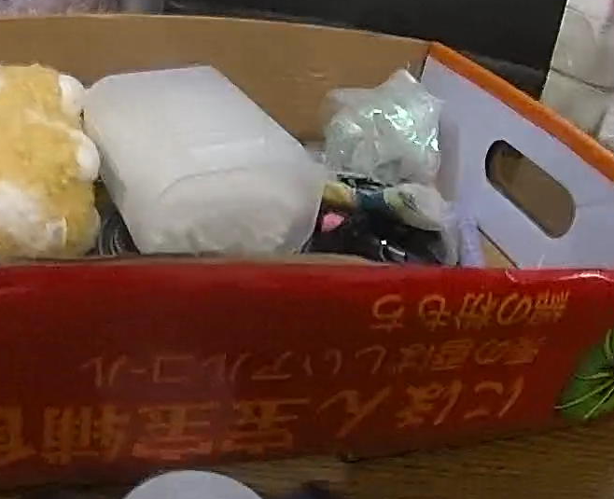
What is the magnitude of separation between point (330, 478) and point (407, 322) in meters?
0.05

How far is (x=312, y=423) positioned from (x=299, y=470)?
0.02 metres

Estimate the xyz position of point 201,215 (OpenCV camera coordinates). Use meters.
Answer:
(-0.032, -0.010, 0.213)

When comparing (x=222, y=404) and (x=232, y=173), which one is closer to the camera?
(x=222, y=404)

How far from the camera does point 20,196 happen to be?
0.21 meters

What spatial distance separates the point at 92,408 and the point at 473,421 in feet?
0.35

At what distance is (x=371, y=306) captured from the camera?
0.15 m

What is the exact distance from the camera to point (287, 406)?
0.16 meters

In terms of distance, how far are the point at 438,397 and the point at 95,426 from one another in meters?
0.09

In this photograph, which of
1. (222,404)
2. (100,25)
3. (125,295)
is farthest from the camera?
(100,25)

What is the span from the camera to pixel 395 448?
0.624 feet

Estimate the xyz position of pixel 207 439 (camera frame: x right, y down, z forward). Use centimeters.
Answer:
(-2.3, 4.5, 16.2)

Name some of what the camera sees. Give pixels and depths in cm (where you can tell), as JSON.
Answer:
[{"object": "red cardboard box", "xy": [101, 375], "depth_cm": 13.9}, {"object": "clear plastic case", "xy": [204, 168]}, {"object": "plush toy", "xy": [7, 150], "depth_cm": 21.2}]

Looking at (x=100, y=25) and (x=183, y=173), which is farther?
(x=100, y=25)

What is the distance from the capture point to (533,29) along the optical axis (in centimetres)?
41.3

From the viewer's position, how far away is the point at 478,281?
0.15 meters

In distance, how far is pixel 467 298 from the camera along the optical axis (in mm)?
157

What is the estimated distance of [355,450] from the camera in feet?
0.61
